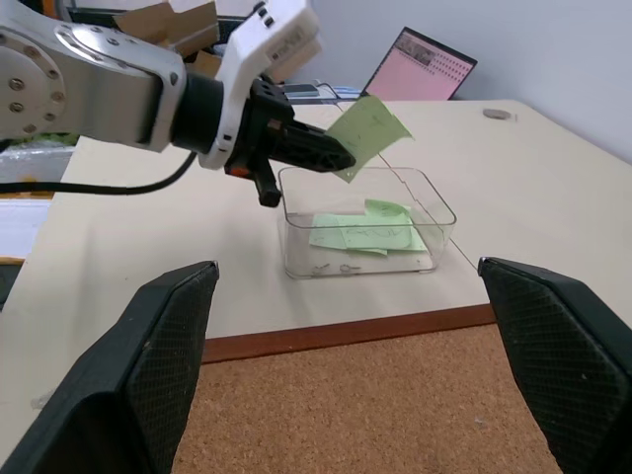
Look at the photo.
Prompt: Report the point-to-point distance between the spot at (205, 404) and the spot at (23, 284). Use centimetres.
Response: roughly 19.4 cm

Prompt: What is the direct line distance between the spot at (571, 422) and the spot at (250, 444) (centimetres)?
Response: roughly 18.3 cm

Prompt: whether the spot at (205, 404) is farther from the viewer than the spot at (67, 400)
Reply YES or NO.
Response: YES

